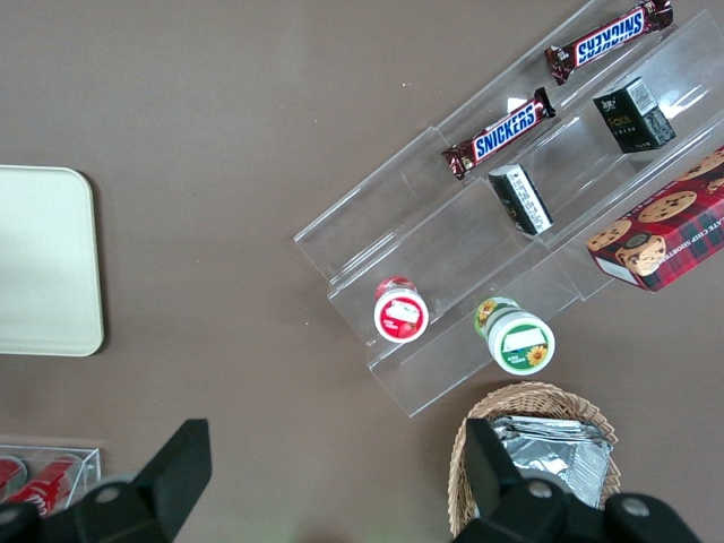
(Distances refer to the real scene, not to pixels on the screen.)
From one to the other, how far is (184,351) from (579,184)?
1.898 ft

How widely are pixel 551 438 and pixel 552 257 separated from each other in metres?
0.244

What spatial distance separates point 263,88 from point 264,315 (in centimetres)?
29.4

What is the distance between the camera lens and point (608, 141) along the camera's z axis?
0.576 metres

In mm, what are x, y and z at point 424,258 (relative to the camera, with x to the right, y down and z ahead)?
(75, -13, 603)

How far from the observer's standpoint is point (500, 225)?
599 mm

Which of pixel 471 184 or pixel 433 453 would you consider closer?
pixel 471 184

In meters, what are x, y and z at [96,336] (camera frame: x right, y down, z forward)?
(-0.373, 0.094, 0.620)

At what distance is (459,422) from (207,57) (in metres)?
0.593

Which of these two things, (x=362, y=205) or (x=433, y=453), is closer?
(x=362, y=205)

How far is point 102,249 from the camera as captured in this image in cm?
60.2

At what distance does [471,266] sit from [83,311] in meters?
0.530

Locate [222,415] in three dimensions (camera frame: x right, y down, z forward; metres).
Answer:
(-0.210, 0.212, 0.646)

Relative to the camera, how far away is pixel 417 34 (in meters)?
0.550

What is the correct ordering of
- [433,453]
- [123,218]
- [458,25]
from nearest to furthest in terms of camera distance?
[458,25], [123,218], [433,453]

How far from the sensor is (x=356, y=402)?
64.4 cm

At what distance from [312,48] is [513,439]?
556 millimetres

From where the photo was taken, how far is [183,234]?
1.961 ft

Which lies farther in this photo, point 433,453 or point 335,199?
point 433,453

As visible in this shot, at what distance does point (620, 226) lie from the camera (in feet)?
1.354

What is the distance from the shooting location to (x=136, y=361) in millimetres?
634

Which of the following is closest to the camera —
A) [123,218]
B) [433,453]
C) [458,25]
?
[458,25]

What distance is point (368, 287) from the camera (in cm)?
57.2
